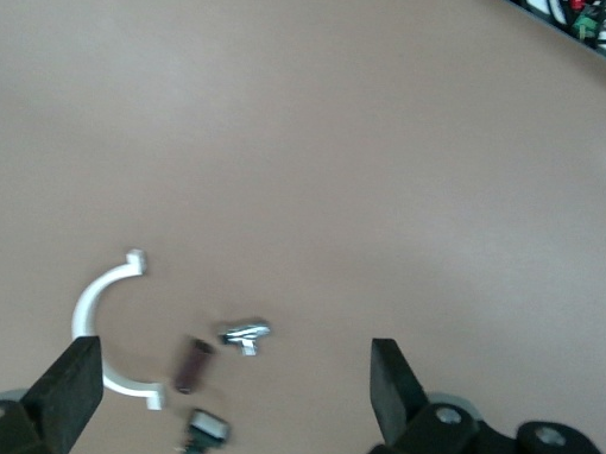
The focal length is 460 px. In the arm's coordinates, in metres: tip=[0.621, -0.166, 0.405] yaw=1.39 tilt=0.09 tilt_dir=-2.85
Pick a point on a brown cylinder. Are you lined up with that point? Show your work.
Brown cylinder: at (199, 354)
Going straight down, the gripper lands at: (271, 236)
Error right in the picture ≈ -0.092 m
Error up in the picture ≈ -0.144 m
Picture right, in the arm's axes = (cos(yaw), sin(yaw)) = (cos(1.39), sin(1.39)) = (0.180, 0.984)
Picture up, in the arm's axes = (-sin(yaw), cos(yaw)) = (-0.984, 0.180)
Move = error right · picture right + error up · picture up = -0.092 · (0.180, 0.984) + (-0.144) · (-0.984, 0.180) = (0.125, -0.116) m
New position = tip + move = (0.621, -0.166) + (0.125, -0.116) = (0.746, -0.282) m
Length of the move = √(0.125² + (-0.116)²) = 0.171 m
Lined up (within 0.02 m)? 0.171 ≥ 0.02, so no
